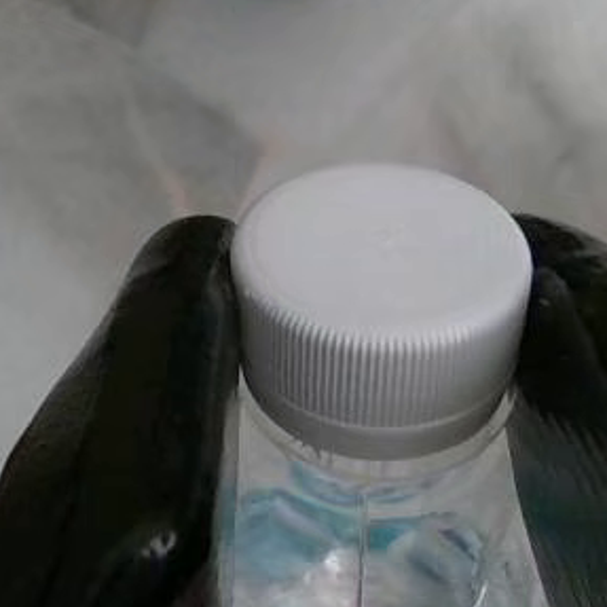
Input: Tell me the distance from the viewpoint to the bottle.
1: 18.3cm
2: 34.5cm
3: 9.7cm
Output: 3: 9.7cm
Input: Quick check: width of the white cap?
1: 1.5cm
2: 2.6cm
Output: 2: 2.6cm
